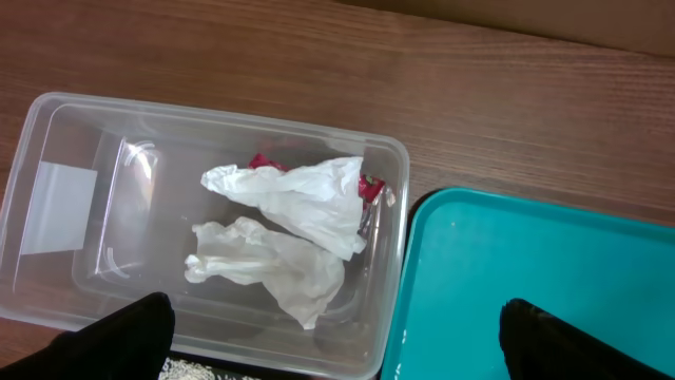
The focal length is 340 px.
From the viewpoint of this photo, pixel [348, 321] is 13.9 inches away.
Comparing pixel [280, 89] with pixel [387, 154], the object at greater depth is pixel [280, 89].
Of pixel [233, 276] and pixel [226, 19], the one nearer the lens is pixel [233, 276].
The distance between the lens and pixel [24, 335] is 14.8 inches.
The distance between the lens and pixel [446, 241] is 14.0 inches.
